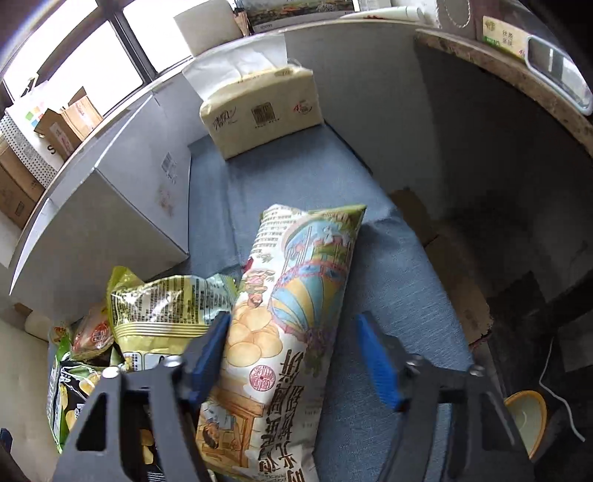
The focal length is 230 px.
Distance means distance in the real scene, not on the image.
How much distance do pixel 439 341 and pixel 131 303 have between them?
0.612 ft

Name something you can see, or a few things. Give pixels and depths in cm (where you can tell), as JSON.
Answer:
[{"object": "long cream biscuit bag", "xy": [289, 326], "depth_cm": 9.6}, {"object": "tissue pack", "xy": [259, 111], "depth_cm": 21.7}, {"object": "yellow-green packet", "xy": [163, 308], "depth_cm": 11.2}, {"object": "dark wooden shelf", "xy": [519, 74]}]

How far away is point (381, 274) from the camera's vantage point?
0.14 meters

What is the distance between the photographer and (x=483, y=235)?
0.71m

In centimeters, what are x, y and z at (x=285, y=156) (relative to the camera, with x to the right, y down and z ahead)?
(-0.8, -11.0, 23.3)

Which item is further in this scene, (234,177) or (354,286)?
(234,177)

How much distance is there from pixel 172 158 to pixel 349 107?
12.77 inches

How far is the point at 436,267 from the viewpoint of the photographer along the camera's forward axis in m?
0.52

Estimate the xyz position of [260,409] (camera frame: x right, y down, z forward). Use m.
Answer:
(-0.013, 0.062, 0.077)

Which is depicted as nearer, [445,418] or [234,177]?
[445,418]

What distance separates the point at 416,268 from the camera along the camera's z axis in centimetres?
14.0

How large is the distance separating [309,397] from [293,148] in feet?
0.78

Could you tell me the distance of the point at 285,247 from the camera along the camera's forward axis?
0.12m

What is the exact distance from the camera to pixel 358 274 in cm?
14.9

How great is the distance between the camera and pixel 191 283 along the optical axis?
0.13 meters

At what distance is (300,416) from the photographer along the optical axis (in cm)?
9.1

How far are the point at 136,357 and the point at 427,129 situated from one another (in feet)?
2.06

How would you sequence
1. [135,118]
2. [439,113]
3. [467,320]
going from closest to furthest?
[135,118] → [439,113] → [467,320]
